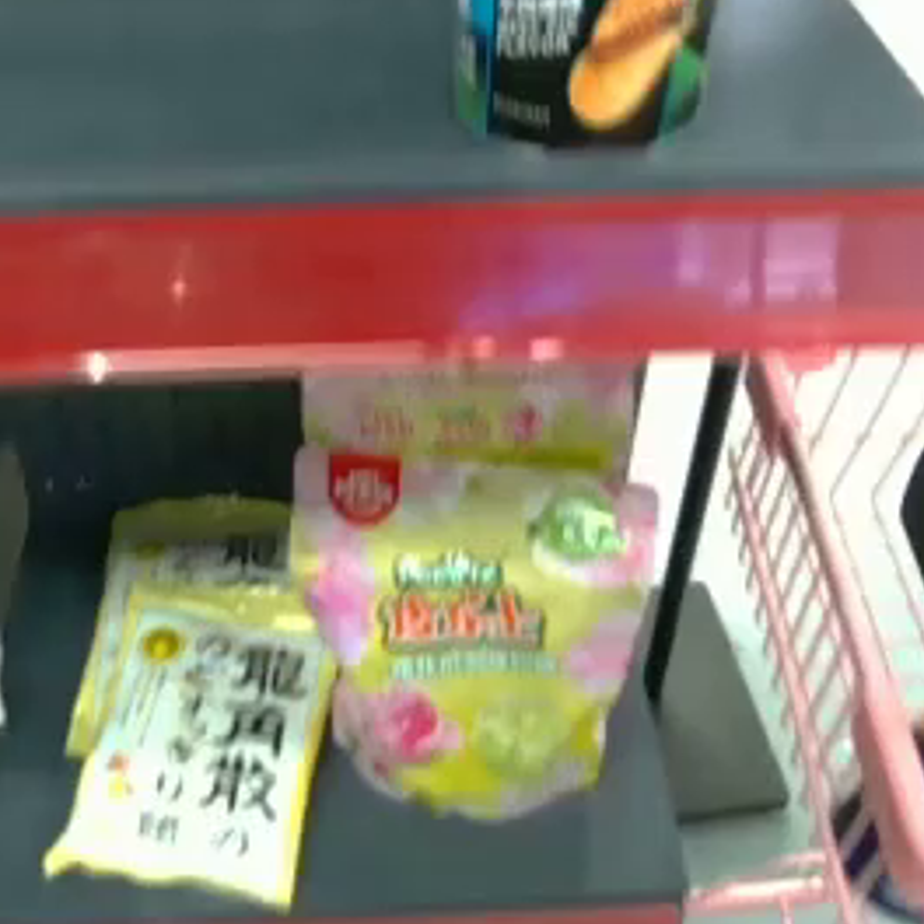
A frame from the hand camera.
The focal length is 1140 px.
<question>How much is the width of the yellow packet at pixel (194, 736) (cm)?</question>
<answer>11.8 cm</answer>
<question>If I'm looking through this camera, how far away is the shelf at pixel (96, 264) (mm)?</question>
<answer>281 mm</answer>
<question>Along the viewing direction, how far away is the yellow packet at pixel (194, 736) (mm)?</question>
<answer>637 mm</answer>
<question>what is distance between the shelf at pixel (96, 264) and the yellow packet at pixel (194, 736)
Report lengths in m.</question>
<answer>0.401 m</answer>
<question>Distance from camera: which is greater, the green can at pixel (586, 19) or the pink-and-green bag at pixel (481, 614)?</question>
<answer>the pink-and-green bag</answer>
